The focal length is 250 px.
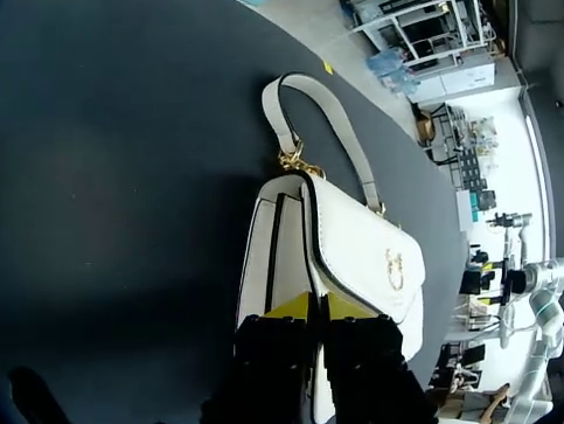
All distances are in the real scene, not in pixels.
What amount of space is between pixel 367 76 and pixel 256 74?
3.149 m

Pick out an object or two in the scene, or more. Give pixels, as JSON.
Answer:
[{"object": "small gold clasp", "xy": [394, 269]}]

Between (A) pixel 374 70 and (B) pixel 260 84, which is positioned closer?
(B) pixel 260 84

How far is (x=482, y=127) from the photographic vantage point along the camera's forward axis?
367.4 centimetres

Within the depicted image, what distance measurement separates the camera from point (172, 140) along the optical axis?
0.127 meters

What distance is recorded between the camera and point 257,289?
0.144 metres

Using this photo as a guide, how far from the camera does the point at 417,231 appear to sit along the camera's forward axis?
1.507 ft

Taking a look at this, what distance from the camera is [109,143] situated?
0.100 m

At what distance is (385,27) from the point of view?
2713 mm

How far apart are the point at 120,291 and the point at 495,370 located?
19.652ft

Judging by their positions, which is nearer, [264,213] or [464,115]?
[264,213]

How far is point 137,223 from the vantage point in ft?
0.356

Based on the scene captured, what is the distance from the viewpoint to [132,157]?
0.109m

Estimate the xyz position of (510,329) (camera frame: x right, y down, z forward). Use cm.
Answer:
(190.8, 105.8, 124.1)

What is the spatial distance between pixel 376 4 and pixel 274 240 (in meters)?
3.500

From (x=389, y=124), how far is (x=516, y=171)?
5284 millimetres

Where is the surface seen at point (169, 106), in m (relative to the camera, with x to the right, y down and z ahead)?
(-0.068, -0.060, 0.126)

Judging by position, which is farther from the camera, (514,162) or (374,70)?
(514,162)
